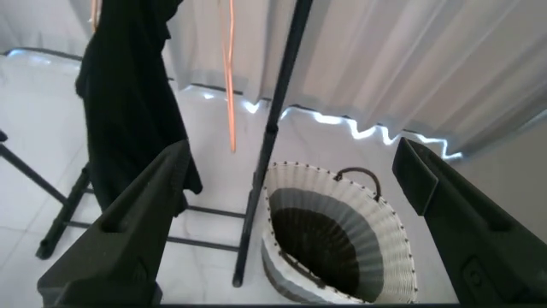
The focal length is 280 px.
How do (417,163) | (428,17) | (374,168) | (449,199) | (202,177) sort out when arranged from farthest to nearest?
(374,168), (202,177), (428,17), (417,163), (449,199)

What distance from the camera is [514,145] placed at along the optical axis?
109.1 centimetres

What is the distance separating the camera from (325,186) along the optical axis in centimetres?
92.0

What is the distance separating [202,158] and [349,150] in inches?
30.19

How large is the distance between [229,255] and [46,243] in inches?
26.13

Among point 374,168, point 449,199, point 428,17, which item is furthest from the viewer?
point 374,168

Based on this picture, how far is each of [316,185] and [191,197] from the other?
1.898 feet

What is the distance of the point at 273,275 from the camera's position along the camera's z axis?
3.046ft

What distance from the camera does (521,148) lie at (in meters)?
1.06

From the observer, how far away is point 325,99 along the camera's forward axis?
1.49m

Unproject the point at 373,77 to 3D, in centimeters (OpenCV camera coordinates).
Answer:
(49.0, -36.7, 132.1)

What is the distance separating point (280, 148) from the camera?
1424mm

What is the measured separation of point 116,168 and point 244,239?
2.459ft

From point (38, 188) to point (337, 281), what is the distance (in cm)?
125.4

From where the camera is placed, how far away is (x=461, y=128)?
4.996 ft

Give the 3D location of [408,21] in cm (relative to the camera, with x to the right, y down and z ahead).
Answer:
(53.5, -51.8, 107.5)

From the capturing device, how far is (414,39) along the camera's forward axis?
3.638 feet

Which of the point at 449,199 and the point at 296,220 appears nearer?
the point at 449,199

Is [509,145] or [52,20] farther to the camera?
[52,20]

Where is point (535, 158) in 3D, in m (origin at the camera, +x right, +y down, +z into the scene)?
(0.974, 0.016, 1.008)

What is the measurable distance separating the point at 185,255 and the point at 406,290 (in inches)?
30.75

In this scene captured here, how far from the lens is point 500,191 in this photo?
1.10 metres
